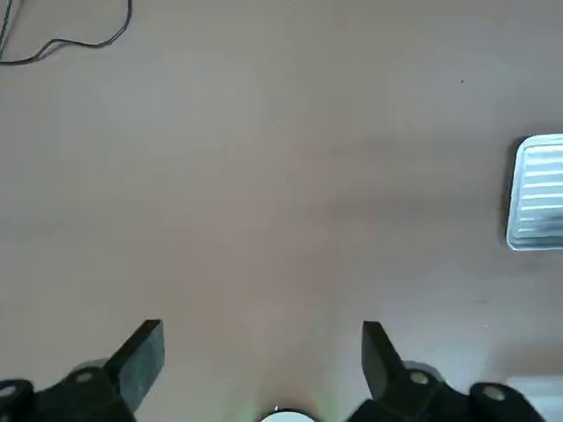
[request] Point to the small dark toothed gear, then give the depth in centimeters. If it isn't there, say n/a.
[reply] n/a
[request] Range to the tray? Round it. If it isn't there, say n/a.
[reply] 58 cm
